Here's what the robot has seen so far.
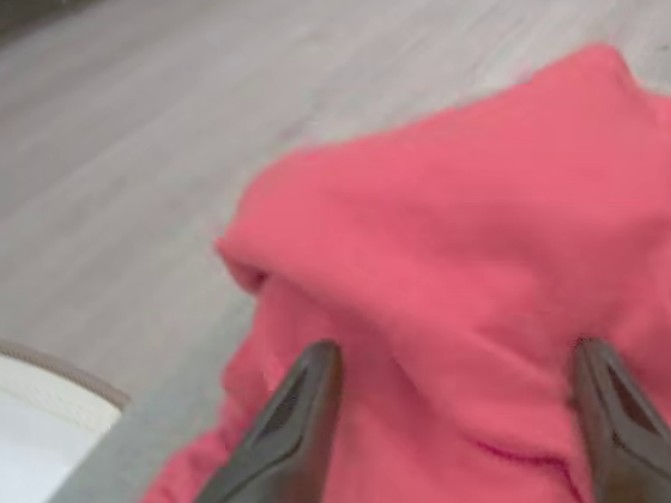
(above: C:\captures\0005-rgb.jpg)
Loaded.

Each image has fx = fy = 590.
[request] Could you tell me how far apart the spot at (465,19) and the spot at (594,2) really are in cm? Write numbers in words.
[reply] thirty centimetres
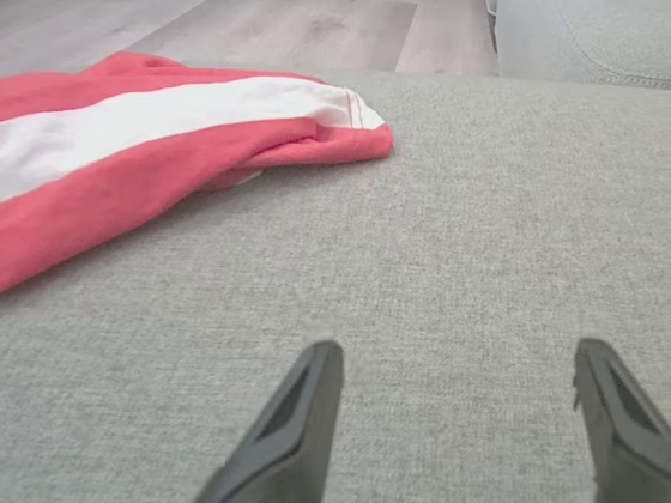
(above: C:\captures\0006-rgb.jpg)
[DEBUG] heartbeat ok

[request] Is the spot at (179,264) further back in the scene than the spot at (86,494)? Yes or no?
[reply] yes
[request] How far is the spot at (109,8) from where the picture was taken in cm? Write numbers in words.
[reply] two hundred eleven centimetres
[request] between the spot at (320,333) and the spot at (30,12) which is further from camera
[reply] the spot at (30,12)
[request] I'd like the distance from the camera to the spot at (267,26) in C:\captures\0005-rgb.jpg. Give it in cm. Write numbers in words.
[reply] one hundred forty-one centimetres
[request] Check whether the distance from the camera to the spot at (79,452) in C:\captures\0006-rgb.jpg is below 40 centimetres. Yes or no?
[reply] yes
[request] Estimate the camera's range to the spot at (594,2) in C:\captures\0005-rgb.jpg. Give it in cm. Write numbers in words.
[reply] one hundred twenty-eight centimetres
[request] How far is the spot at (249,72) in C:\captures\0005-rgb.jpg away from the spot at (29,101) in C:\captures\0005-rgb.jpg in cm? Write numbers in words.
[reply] forty-three centimetres
